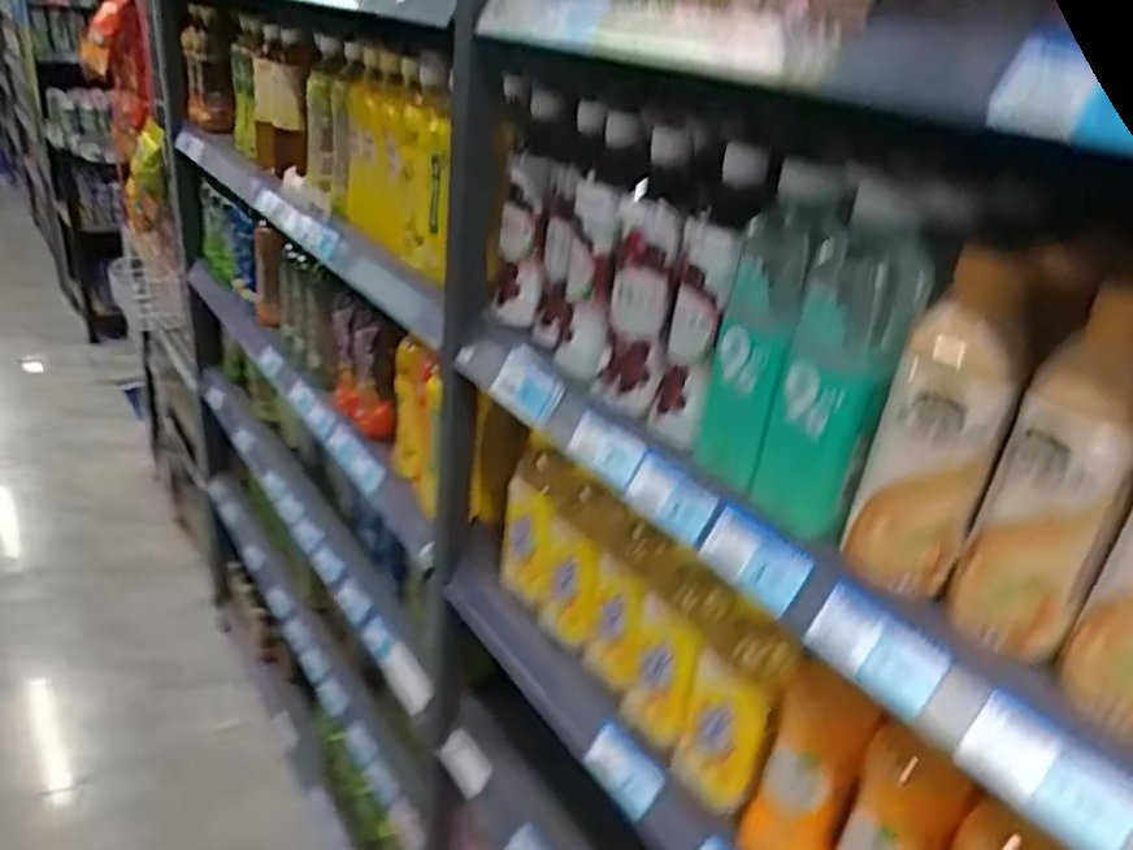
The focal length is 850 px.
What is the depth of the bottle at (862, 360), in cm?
52.3
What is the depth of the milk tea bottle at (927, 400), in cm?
47.1
